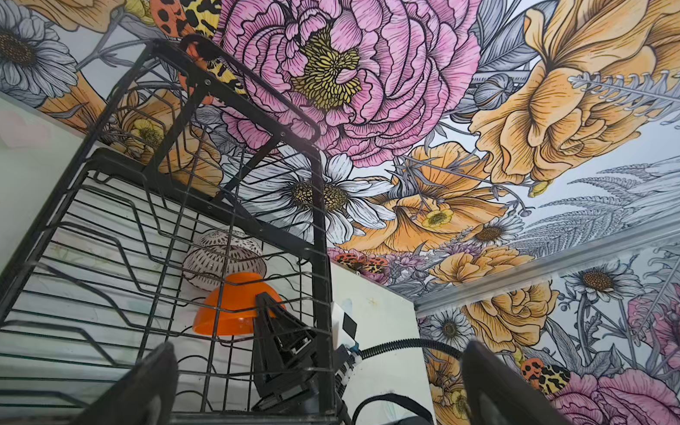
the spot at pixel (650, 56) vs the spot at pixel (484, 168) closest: The spot at pixel (650, 56).
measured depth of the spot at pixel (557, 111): 43.9 cm.
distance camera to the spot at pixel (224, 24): 31.4 cm.
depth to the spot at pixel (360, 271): 79.6 cm.
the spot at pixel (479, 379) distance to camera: 9.5 cm.
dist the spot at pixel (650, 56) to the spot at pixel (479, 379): 50.9 cm.
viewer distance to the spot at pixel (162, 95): 37.5 cm.
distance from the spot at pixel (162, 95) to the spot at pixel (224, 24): 13.7 cm.
